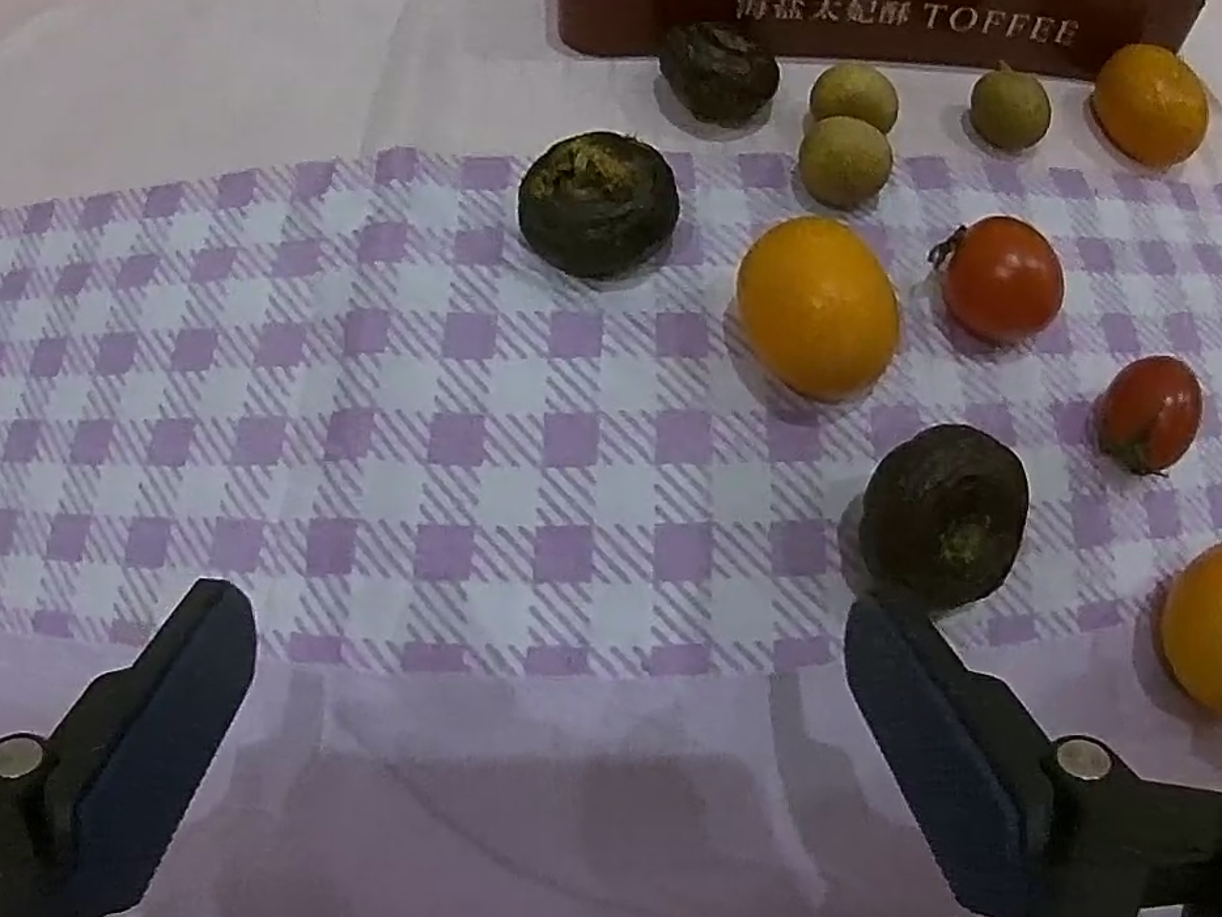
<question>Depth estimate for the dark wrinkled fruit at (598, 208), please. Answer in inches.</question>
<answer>Looking through the camera, the dark wrinkled fruit at (598, 208) is about 7.2 inches away.</answer>
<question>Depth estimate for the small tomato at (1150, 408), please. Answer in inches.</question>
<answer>Looking through the camera, the small tomato at (1150, 408) is about 5.8 inches away.</answer>
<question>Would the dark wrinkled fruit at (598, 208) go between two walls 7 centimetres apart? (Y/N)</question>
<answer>Y</answer>
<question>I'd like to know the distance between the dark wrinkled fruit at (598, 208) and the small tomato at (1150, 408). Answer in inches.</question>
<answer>The dark wrinkled fruit at (598, 208) and the small tomato at (1150, 408) sit about 5.5 inches from each other.</answer>
